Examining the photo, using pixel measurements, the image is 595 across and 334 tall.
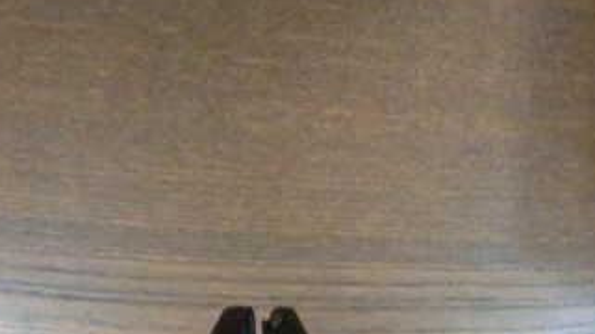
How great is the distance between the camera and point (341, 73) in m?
0.251

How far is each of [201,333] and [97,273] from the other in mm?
52

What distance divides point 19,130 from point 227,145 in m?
0.089

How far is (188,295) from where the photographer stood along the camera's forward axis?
0.263m

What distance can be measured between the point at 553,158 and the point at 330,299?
11.2cm

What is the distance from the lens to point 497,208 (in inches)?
10.32

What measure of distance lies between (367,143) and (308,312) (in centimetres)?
7.7

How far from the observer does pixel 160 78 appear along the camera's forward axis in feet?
0.816

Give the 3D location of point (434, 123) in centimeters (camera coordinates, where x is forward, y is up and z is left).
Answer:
(25.6, 1.9, -5.7)

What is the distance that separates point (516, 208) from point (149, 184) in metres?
0.156

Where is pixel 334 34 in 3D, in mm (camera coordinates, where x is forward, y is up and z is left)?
(249, 55, -15)

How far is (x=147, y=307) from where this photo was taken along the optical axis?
263 millimetres

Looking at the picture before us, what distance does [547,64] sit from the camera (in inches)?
9.98

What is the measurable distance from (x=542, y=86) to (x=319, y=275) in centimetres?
12.3

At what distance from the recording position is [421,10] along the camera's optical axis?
0.815 feet

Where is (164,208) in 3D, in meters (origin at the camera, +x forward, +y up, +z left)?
(0.257, -0.018, 0.057)

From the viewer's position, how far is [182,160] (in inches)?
10.01

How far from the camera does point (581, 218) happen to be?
0.866ft
